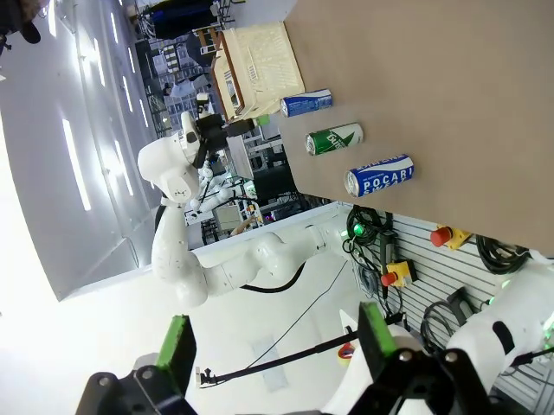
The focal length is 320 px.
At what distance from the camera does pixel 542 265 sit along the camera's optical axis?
42.5 centimetres

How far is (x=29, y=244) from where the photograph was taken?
156.9cm

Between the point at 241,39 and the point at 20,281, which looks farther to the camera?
the point at 20,281

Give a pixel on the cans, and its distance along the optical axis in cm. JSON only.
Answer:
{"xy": [380, 175], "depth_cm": 54.3}

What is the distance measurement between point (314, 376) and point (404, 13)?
1693 millimetres

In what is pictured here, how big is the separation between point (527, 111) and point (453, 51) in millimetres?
151

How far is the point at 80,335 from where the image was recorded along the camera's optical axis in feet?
4.992

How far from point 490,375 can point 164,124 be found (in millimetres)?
6438

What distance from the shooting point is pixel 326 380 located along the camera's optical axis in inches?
62.84

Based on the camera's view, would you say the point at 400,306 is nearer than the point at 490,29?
No

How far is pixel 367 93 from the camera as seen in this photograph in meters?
0.641

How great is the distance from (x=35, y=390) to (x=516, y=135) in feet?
8.682

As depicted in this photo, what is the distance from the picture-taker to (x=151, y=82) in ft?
19.002

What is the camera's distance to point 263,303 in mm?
1582

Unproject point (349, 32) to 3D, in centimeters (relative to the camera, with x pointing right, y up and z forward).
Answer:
(17.1, 41.1, 60.4)

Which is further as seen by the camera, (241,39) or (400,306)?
(400,306)

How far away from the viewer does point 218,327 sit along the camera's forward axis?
1556 mm

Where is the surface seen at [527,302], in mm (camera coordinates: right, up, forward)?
(428, -142, 390)
